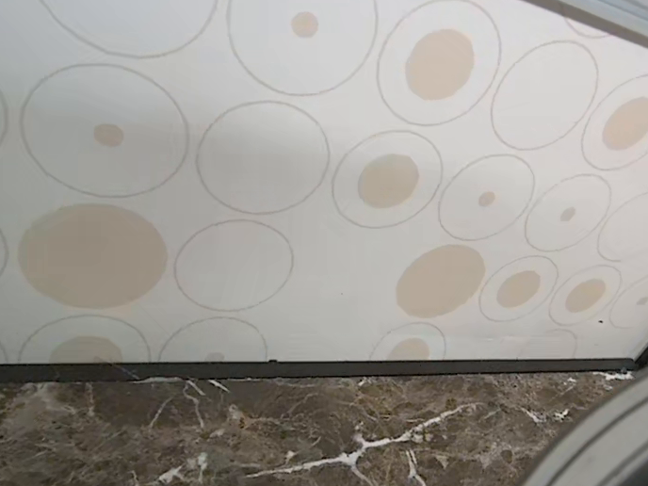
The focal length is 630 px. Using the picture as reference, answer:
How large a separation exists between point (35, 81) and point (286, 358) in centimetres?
34.6

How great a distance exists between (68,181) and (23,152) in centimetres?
3.3

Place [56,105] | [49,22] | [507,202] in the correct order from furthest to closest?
[507,202], [56,105], [49,22]

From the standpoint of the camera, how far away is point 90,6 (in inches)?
17.58

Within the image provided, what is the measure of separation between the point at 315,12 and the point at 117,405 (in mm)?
347

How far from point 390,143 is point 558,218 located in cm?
22.8

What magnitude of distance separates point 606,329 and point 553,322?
4.25 inches

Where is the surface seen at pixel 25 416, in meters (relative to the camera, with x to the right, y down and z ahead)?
(-0.229, 0.134, 0.557)

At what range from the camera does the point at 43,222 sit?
0.539 meters

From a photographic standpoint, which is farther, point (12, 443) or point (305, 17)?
point (12, 443)

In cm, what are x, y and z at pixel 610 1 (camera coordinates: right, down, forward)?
(22.0, -17.2, 47.2)

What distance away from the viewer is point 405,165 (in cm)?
57.5

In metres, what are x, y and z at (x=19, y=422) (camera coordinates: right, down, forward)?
(-0.231, 0.136, 0.551)

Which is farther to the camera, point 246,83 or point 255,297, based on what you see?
point 255,297

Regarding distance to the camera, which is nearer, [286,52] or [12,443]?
[286,52]

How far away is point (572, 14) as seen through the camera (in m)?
0.509

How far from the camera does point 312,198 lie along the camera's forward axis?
22.76 inches

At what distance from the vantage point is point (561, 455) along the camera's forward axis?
2.91 inches

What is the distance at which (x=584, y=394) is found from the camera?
77.3 cm

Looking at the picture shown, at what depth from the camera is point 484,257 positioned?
0.680m

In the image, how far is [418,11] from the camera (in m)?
0.484

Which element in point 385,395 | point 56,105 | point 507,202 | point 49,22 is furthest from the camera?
point 385,395

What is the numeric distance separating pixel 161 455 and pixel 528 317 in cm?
45.3
